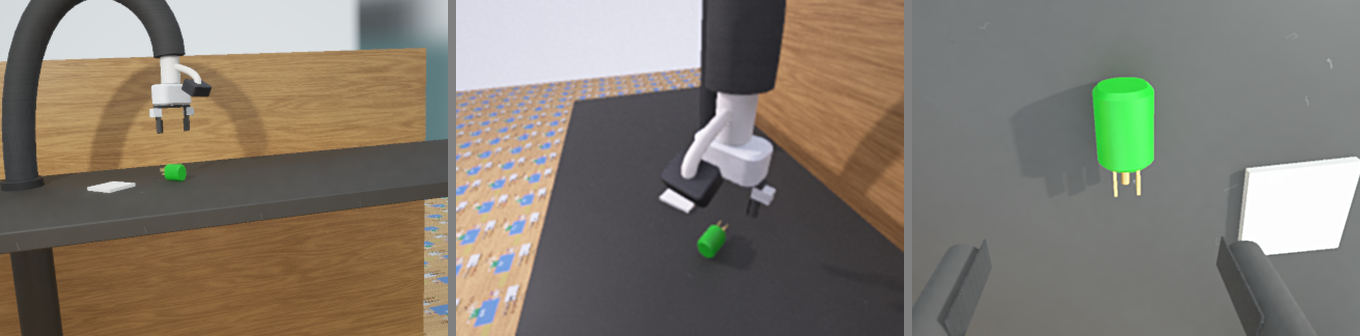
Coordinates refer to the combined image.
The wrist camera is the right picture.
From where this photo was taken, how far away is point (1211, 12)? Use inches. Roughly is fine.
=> 7 in
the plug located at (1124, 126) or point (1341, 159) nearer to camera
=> the plug located at (1124, 126)
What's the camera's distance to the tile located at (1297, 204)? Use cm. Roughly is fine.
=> 23 cm
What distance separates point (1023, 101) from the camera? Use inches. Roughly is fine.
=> 7 in
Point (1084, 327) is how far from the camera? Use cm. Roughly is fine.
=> 27 cm
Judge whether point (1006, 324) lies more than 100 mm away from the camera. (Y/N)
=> Y
